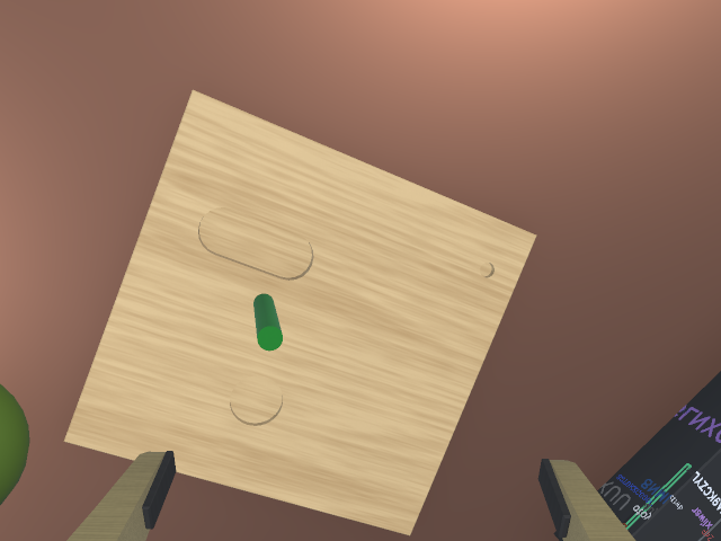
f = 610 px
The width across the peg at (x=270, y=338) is 9 mm.
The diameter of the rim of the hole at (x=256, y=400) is 25 mm.
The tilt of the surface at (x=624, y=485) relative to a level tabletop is 90°.
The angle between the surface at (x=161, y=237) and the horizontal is 0°.
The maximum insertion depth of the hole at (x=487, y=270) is 3 mm.
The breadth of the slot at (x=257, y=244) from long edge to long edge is 22 mm.
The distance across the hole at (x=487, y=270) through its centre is 8 mm.
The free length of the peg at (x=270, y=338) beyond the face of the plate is 61 mm.
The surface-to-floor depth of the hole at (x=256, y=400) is 3 mm.
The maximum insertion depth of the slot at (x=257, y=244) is 7 mm.
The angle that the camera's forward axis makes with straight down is 14°.
